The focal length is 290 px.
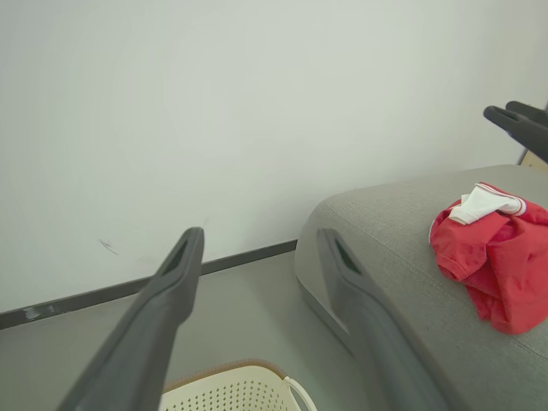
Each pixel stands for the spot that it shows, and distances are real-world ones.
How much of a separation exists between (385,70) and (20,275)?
1176mm

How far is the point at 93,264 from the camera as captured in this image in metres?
0.738

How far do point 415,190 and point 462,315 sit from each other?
14.77 inches

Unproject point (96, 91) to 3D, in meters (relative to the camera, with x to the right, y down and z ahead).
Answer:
(-0.370, -0.240, 0.588)

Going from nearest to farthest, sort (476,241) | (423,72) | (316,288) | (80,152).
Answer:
(476,241) → (80,152) → (316,288) → (423,72)

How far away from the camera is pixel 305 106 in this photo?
84.5 cm

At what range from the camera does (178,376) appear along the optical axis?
62.8cm

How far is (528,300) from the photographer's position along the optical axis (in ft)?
1.313

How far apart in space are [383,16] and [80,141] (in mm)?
868

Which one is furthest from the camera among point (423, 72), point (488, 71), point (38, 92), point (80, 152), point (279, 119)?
point (488, 71)

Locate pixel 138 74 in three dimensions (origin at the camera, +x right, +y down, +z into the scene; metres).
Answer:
(-0.292, -0.283, 0.612)

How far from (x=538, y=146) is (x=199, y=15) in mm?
654

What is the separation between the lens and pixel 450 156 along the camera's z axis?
132.9cm

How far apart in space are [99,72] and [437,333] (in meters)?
0.803

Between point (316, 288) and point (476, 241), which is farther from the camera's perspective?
point (316, 288)

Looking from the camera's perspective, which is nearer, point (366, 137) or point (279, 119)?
point (279, 119)

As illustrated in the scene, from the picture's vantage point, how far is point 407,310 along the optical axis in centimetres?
50.4

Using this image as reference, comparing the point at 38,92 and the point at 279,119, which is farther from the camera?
the point at 279,119

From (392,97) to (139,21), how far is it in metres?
0.800

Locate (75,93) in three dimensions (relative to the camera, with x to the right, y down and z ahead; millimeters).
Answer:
(-405, -230, 571)

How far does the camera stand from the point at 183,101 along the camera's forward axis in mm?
679

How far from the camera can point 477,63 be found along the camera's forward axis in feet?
3.675

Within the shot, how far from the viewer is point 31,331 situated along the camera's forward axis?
67.4 cm
